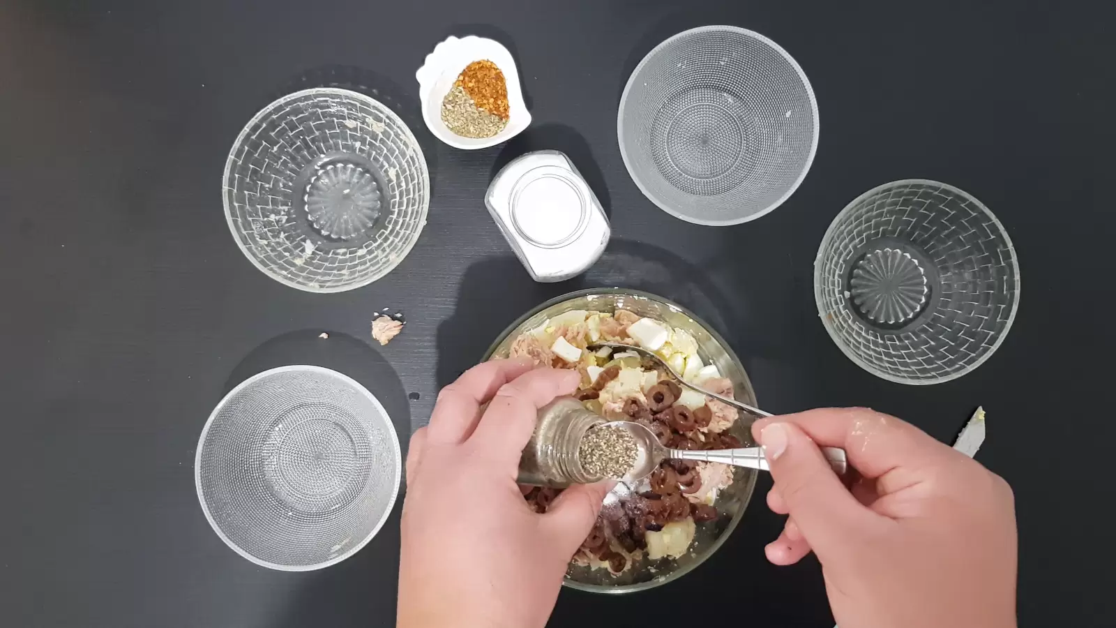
the metal spoon @ <728, 457> distance from lens = 39.0 centimeters.
the small glass spice jar @ <558, 446> distance from lens = 39.0 centimeters.
the textured glass bowl @ <739, 429> distance from lens = 44.1 centimeters.
the mesh textured bowl @ <297, 467> distance from lens = 50.1 centimeters.
